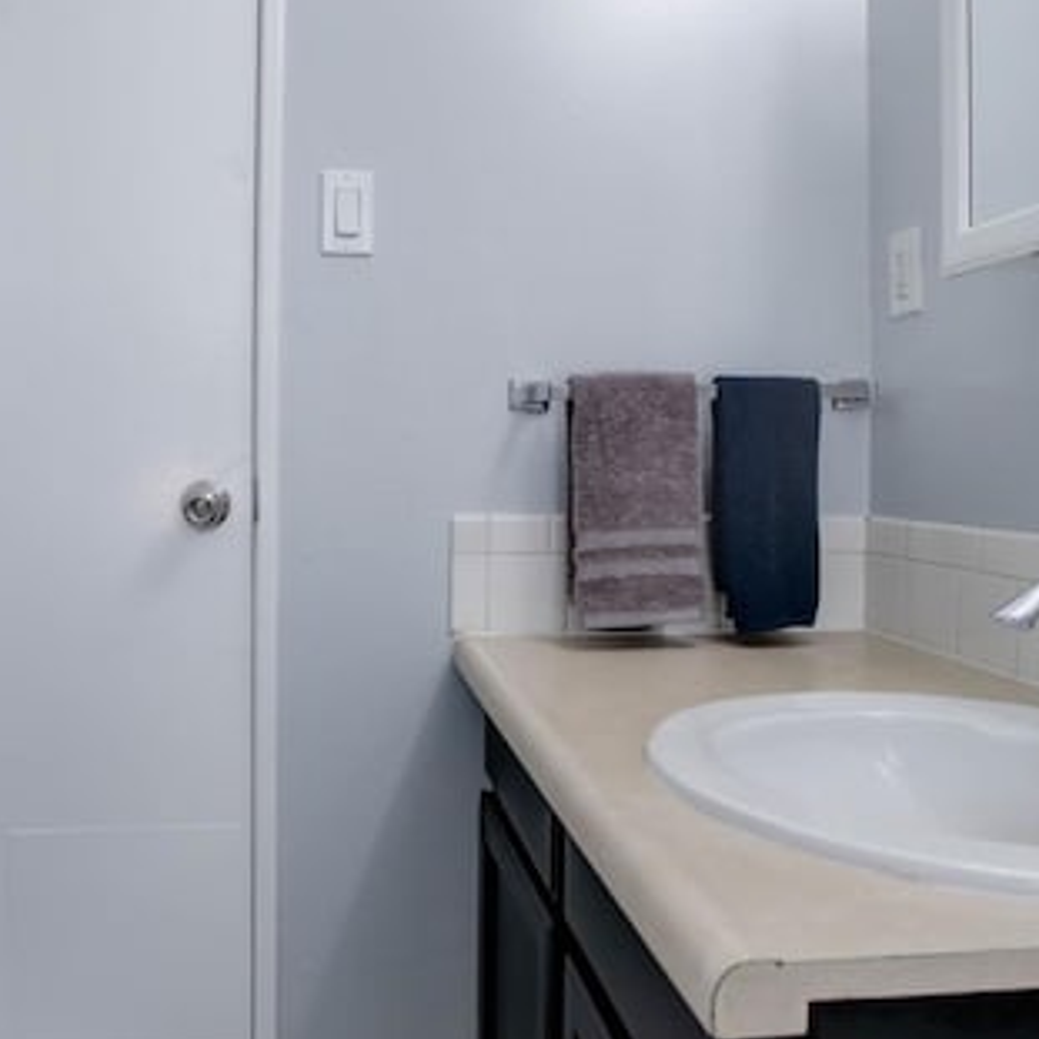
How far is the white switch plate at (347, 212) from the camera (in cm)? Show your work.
Endpoints: (348, 168), (347, 256)
Real size ~ 12.0 cm
Apparent size = sqrt((348 - 347)**2 + (256 - 168)**2) = 88 px
Focal length ~ 910 px
Distance from the camera = focal length * real size / apparent size = 910 * 12.0 / 88 = 124.1 cm
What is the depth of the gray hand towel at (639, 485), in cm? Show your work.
Endpoints: (634, 372), (642, 631)
Real size ~ 33.9 cm
Apparent size = sqrt((642 - 634)**2 + (631 - 372)**2) = 259 px
Distance from the camera = focal length * real size / apparent size = 910 * 33.9 / 259 = 119.1 cm
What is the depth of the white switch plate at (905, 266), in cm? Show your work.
Endpoints: (905, 227), (905, 317)
Real size ~ 12.0 cm
Apparent size = 317 - 227 = 90 px
Distance from the camera = focal length * real size / apparent size = 910 * 12.0 / 90 = 121.3 cm
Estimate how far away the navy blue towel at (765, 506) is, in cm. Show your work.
Endpoints: (765, 375), (764, 635)
Real size ~ 35.0 cm
Apparent size = sqrt((765 - 764)**2 + (635 - 375)**2) = 260 px
Distance from the camera = focal length * real size / apparent size = 910 * 35.0 / 260 = 122.5 cm
